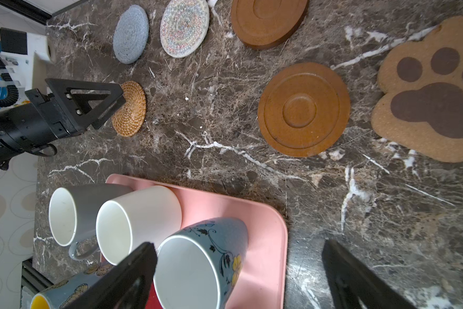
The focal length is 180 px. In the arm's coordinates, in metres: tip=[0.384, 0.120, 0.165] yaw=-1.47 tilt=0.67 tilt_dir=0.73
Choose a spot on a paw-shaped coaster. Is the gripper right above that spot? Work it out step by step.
Paw-shaped coaster: at (432, 110)
Where the gripper would land: (286, 196)
Gap right in the picture: about 0.144 m
Gap up in the picture: about 0.090 m
Picture right, in the arm's axes = (cos(yaw), sin(yaw)) = (cos(-1.47), sin(-1.47)) = (0.101, -0.995)
Picture up, in the arm's axes = (-sin(yaw), cos(yaw)) = (0.995, 0.101)
Move = gap right * picture right + gap up * picture up = 0.144 * (0.101, -0.995) + 0.090 * (0.995, 0.101) = (0.104, -0.134) m
Goal = tip + move = (0.384, 0.120) + (0.104, -0.134) = (0.488, -0.014) m
Distance to move = sqrt(0.104^2 + (-0.134)^2) = 0.170 m
Lined up (within 0.02 m)? 0.170 >= 0.02, so no
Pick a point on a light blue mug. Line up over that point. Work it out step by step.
Light blue mug: at (216, 249)
Where the gripper would land: (286, 196)
Gap right in the picture: about -0.048 m
Gap up in the picture: about -0.032 m
Picture right, in the arm's axes = (cos(yaw), sin(yaw)) = (cos(-1.47), sin(-1.47)) = (0.101, -0.995)
Picture up, in the arm's axes = (-sin(yaw), cos(yaw)) = (0.995, 0.101)
Move = gap right * picture right + gap up * picture up = -0.048 * (0.101, -0.995) + (-0.032) * (0.995, 0.101) = (-0.037, 0.045) m
Goal = tip + move = (0.384, 0.120) + (-0.037, 0.045) = (0.347, 0.165) m
Distance to move = sqrt((-0.037)^2 + 0.045^2) = 0.058 m
Lined up already (within 0.02 m)? 0.058 >= 0.02, so no
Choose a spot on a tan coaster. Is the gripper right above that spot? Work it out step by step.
Tan coaster: at (128, 118)
Where the gripper would land: (286, 196)
Gap right in the picture: about -0.311 m
Gap up in the picture: about 0.127 m
Picture right, in the arm's axes = (cos(yaw), sin(yaw)) = (cos(-1.47), sin(-1.47)) = (0.101, -0.995)
Picture up, in the arm's axes = (-sin(yaw), cos(yaw)) = (0.995, 0.101)
Move = gap right * picture right + gap up * picture up = -0.311 * (0.101, -0.995) + 0.127 * (0.995, 0.101) = (0.095, 0.322) m
Goal = tip + move = (0.384, 0.120) + (0.095, 0.322) = (0.479, 0.442) m
Distance to move = sqrt(0.095^2 + 0.322^2) = 0.336 m
Lined up (within 0.02 m)? 0.336 >= 0.02, so no
